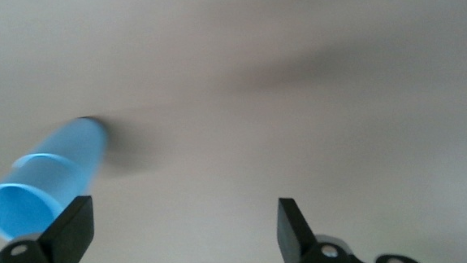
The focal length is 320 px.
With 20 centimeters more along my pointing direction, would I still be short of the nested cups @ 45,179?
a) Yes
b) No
b
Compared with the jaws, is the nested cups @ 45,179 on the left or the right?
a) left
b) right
a
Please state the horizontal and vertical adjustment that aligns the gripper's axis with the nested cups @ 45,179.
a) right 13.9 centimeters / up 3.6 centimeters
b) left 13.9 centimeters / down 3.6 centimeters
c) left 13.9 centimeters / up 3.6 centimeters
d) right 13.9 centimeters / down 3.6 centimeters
b
